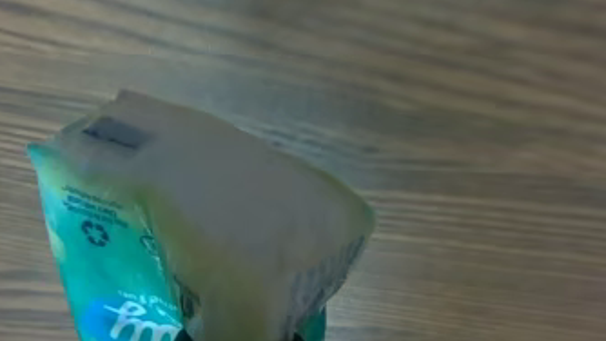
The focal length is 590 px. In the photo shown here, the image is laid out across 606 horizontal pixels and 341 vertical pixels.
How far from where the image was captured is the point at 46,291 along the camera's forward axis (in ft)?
0.88

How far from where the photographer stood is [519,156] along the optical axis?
229 millimetres

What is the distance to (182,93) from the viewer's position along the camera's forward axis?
21.7 cm

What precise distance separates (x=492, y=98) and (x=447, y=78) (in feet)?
0.06

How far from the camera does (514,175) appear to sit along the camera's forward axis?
0.23 m

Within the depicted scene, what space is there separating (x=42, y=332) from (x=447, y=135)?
0.698 feet

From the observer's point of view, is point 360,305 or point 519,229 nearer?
point 519,229

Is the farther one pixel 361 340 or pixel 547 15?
pixel 361 340

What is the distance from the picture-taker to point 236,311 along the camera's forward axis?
78mm

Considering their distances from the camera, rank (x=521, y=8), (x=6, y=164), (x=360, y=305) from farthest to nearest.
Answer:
1. (x=360, y=305)
2. (x=6, y=164)
3. (x=521, y=8)

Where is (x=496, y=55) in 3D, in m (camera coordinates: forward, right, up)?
(0.209, 0.067, 0.040)

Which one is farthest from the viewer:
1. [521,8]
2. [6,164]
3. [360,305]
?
[360,305]

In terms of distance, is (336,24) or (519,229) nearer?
(336,24)

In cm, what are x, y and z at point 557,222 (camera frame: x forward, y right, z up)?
(24.3, 10.1, -2.0)

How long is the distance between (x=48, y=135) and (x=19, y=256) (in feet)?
0.22

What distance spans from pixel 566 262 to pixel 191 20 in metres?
0.18

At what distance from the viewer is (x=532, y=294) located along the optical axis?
262 mm

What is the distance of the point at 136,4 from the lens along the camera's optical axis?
20.1 centimetres

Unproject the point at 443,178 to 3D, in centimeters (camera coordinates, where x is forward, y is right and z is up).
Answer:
(23.4, 5.4, -0.3)

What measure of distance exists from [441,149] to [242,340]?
165 millimetres

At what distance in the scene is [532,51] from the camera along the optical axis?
0.21 metres

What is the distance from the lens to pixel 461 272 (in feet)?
0.84

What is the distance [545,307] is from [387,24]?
0.15 meters
